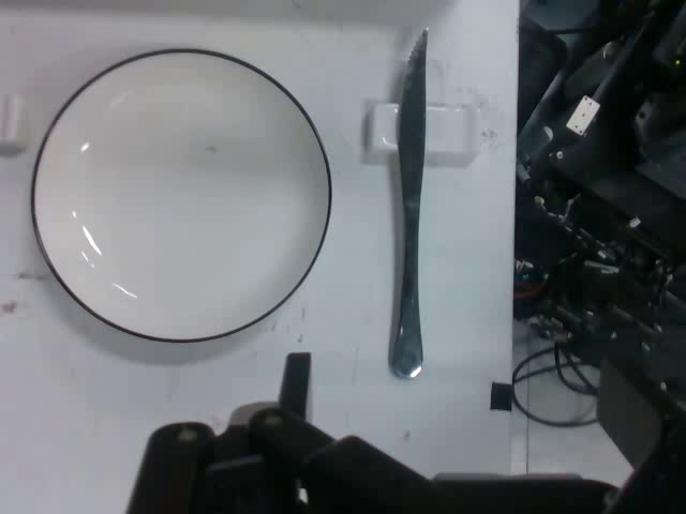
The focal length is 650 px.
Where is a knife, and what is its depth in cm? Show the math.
Location: (405, 348)
Opposite edges: (406, 377), (410, 57)
Size in pixels = √((410 − 406)² + (377 − 57)²) = 320 px
Physical size ≈ 21.3 cm
Depth = focal length × physical size ÷ size in pixels = 650 × 21.3 ÷ 320 = 43.3 cm
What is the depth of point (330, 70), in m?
0.440
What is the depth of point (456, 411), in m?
0.431
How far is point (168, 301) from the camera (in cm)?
41.4
